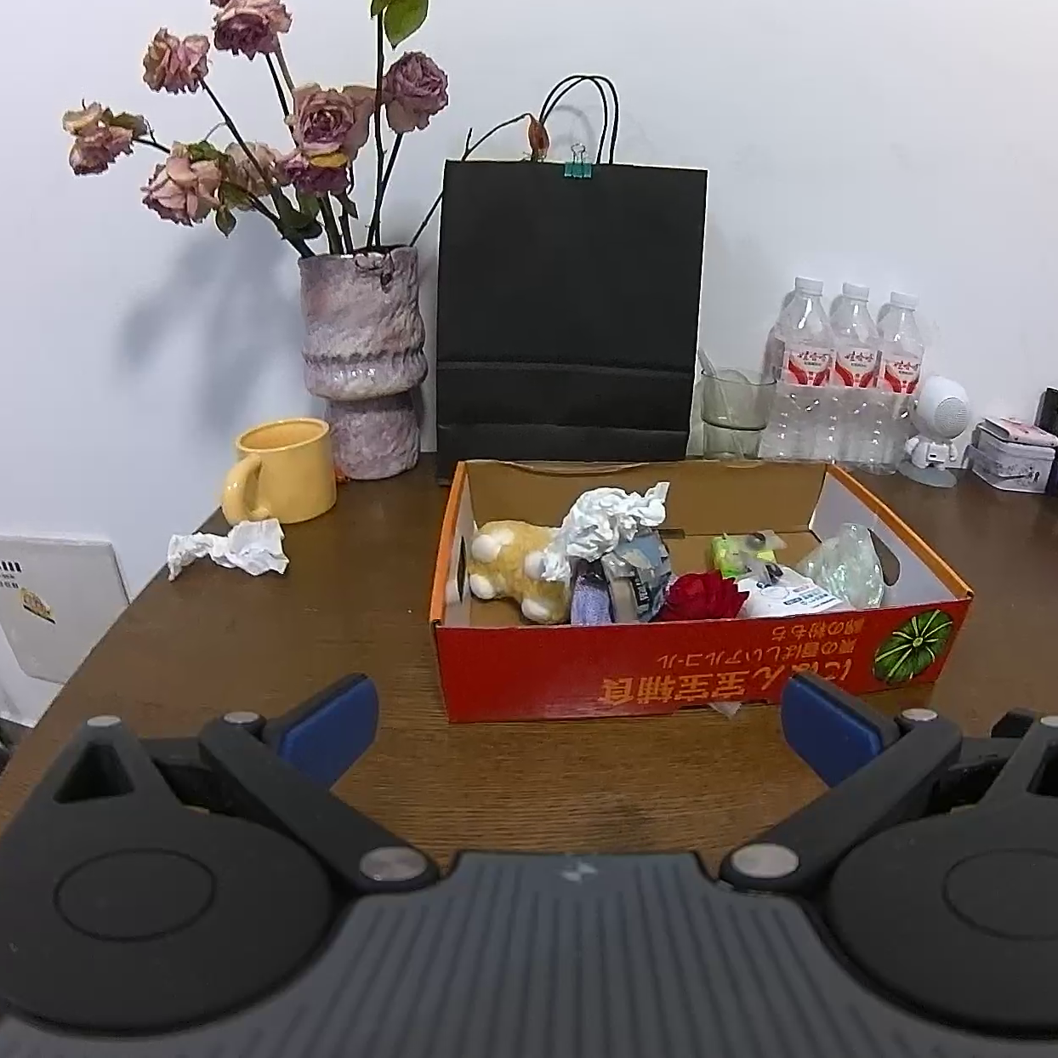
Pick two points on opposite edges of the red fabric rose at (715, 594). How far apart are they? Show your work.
Actual size ≈ 5.0 cm
Opposite edges: (665, 598), (744, 593)
Size in pixels = √((744 - 665)² + (598 - 593)²) = 79 px
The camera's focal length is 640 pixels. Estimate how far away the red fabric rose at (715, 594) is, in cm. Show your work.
Depth = focal length × actual size / size in pixels = 640 × 5.0 / 79 = 40.5 cm
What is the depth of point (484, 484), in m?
0.521
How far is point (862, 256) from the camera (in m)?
0.664
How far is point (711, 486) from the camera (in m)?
0.542
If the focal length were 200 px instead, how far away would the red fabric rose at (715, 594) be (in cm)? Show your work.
Depth = focal length × actual size / size in pixels = 200 × 5.0 / 79 = 12.7 cm
